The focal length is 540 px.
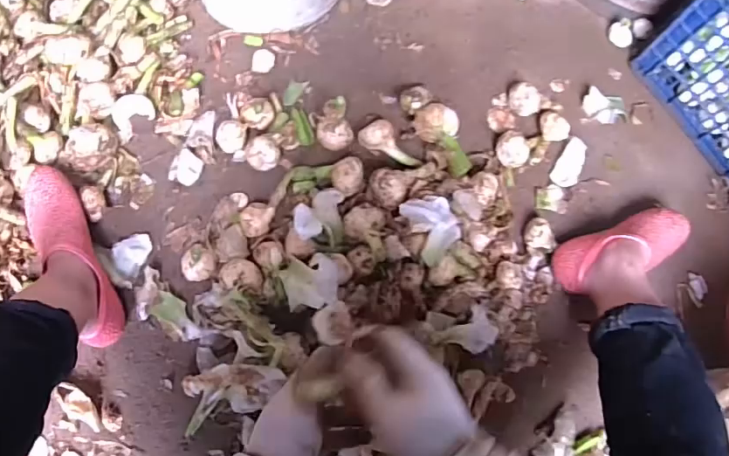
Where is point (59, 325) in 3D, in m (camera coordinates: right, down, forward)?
(-0.291, 0.086, 0.447)

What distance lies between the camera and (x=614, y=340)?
0.559 metres

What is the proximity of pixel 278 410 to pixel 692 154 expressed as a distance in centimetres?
82.5

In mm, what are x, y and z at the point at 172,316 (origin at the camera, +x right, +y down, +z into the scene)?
(-236, 106, 628)

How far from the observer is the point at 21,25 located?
60.2 cm

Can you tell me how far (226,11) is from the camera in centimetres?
75.5

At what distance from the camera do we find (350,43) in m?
0.771

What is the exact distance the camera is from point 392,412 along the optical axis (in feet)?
1.232

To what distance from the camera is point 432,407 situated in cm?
38.2

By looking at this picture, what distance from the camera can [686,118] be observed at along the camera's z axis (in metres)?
0.810

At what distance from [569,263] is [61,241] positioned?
2.097 feet

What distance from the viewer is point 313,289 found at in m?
0.605

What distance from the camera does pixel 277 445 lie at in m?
0.359

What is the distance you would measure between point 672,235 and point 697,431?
0.347 meters

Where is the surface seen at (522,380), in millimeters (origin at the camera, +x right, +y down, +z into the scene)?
(209, 198, 668)
